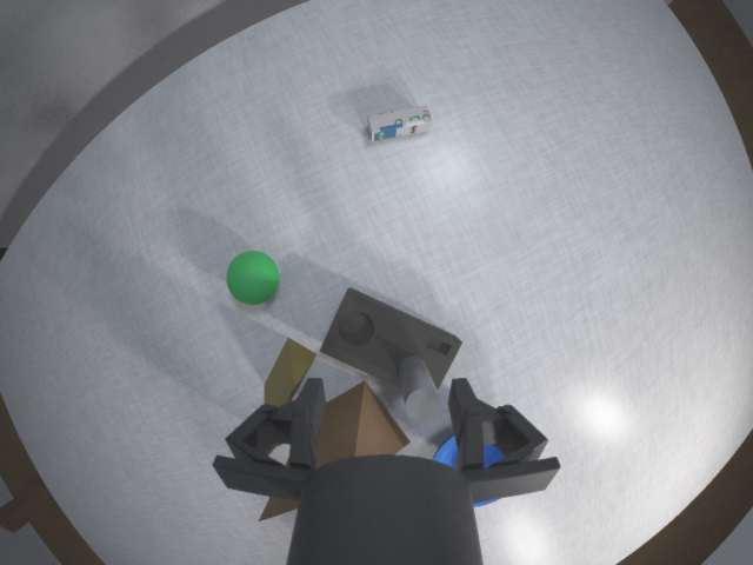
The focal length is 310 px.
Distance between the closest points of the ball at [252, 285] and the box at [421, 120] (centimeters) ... 12.6
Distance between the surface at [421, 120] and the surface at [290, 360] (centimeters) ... 21.2
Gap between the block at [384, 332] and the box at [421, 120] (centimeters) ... 12.4
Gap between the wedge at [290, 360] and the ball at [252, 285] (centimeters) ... 3.8
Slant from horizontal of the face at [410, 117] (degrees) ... 0
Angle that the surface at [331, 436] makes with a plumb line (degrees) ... 0
